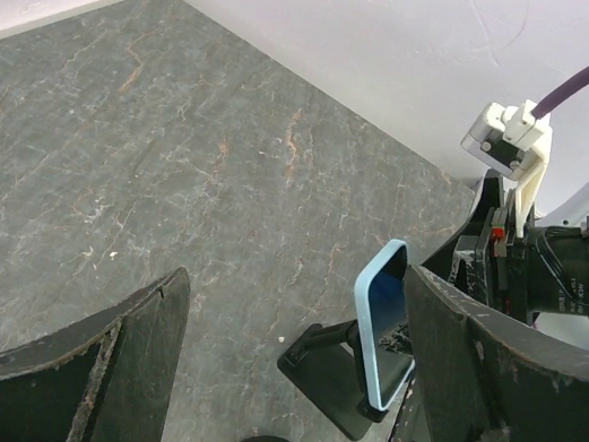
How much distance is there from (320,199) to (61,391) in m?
0.575

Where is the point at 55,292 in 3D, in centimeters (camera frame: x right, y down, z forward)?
(-23.3, 7.0, 43.3)

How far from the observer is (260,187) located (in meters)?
0.614

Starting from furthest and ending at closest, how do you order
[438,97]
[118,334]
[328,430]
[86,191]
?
[438,97], [86,191], [328,430], [118,334]

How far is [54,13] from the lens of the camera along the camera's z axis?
2.279 feet

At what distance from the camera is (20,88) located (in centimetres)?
57.4

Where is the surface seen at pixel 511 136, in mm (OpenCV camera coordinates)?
(121, -47, 244)

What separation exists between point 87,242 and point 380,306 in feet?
1.065

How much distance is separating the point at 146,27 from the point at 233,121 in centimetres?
24.7

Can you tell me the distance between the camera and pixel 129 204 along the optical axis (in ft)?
1.717

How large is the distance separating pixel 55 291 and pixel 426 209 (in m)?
0.531

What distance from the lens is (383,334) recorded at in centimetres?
33.2

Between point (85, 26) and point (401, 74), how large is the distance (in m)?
0.524

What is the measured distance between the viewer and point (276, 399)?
44.2 centimetres

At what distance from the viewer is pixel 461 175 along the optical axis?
0.819 metres

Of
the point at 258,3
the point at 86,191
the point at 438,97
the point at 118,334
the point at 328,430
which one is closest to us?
the point at 118,334

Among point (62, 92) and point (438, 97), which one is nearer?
point (62, 92)

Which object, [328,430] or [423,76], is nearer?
[328,430]

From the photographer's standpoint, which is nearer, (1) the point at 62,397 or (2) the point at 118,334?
(1) the point at 62,397

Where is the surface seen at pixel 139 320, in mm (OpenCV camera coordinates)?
(-36, 23, 104)

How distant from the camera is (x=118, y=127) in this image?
59.1cm

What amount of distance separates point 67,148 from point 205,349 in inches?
11.89

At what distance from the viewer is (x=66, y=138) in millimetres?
551
